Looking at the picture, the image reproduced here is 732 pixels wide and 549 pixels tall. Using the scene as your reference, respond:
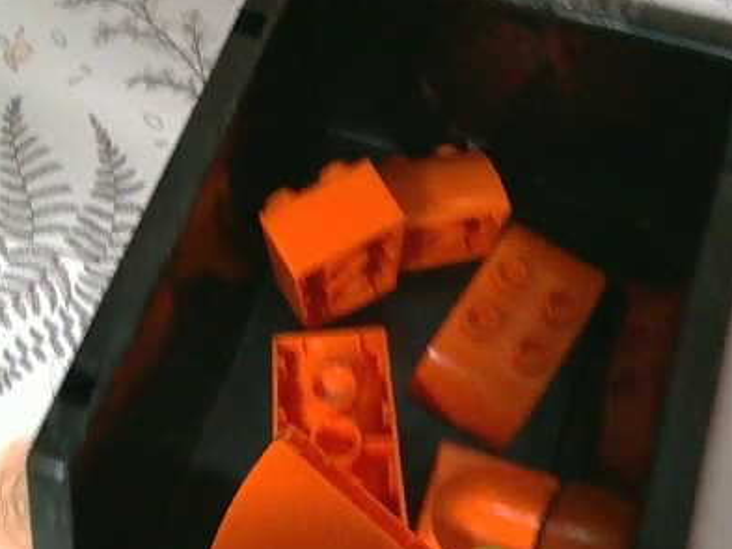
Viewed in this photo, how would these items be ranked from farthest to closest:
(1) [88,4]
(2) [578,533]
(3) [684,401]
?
(1) [88,4] > (2) [578,533] > (3) [684,401]

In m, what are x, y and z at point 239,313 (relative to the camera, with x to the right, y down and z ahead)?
(-0.037, 0.011, 0.209)

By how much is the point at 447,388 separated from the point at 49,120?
0.542 feet

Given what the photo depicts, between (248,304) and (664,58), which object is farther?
(248,304)

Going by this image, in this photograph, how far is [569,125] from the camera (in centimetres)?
20.3

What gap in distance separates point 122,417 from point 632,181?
0.153 metres

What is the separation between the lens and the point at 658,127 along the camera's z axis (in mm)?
190

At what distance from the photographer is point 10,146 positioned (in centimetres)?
24.6

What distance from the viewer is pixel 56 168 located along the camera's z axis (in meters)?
0.243

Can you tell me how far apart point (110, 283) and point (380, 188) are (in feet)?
0.233

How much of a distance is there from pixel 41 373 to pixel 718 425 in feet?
0.604

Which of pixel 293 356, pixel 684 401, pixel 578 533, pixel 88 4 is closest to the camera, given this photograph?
pixel 684 401

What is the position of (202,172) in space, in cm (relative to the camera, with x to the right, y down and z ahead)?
(-3.5, -2.1, 15.3)

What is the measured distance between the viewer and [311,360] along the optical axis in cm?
19.7

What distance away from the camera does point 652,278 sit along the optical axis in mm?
175

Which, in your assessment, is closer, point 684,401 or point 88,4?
point 684,401

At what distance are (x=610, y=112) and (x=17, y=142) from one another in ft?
0.623

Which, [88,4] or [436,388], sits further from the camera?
[88,4]

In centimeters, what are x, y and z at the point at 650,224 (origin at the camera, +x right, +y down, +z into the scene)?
(7.6, -1.3, 19.8)

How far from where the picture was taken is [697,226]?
15.6 centimetres

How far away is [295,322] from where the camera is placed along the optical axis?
22.0 cm

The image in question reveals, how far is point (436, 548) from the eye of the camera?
18.0 cm

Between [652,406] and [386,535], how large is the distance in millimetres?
91
